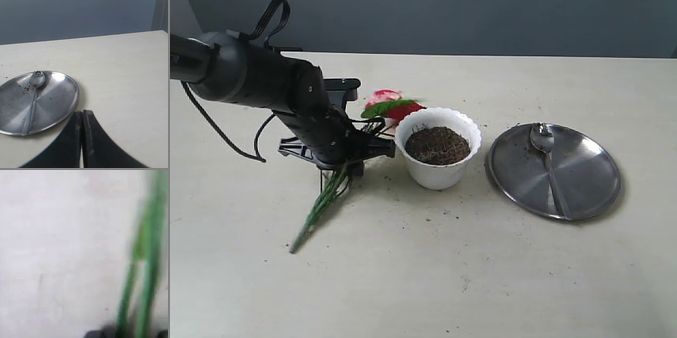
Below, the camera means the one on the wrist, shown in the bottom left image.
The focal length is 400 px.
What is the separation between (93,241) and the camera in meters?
0.12

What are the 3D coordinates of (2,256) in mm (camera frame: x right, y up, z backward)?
(-23, -1, -120)

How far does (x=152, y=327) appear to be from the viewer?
0.395ft

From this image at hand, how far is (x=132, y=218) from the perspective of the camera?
120mm

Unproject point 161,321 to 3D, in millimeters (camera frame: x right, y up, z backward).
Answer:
(23, -21, -121)

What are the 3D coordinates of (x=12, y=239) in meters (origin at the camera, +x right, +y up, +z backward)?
(-0.020, 0.004, -0.119)

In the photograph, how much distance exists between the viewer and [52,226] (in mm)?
120

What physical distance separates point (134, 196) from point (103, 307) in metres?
0.03

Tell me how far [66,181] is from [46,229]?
0.01 metres

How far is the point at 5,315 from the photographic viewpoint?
0.395 ft

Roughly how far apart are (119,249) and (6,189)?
3.6cm

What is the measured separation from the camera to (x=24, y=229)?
0.12 metres

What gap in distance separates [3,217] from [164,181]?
4.8 centimetres

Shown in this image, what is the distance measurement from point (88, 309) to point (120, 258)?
0.69 inches

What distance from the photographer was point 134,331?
0.12 m

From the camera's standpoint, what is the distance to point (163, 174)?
0.12 m

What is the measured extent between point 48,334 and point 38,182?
4.4cm

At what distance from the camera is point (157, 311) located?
120 millimetres
